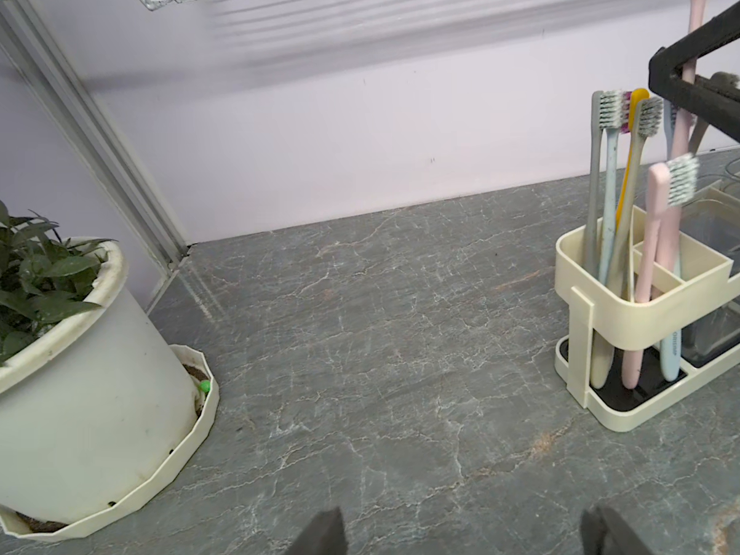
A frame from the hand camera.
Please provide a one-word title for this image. Toothbrushes
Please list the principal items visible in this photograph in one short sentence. The photograph shows a potted plant on a saucer, several toothbrushes in a cream-coloured holder, and a grey stone-patterned surface.
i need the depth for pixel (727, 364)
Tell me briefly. I'd say 26.2cm.
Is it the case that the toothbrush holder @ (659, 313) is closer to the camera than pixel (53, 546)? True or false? True
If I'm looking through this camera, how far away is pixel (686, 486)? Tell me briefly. Estimated at 22.2cm.
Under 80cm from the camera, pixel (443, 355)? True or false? True
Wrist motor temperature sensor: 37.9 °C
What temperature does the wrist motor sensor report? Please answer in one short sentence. The wrist motor sensor reports a temperature of 37.9 °C.
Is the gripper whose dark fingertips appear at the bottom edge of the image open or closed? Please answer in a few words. The gripper is open.
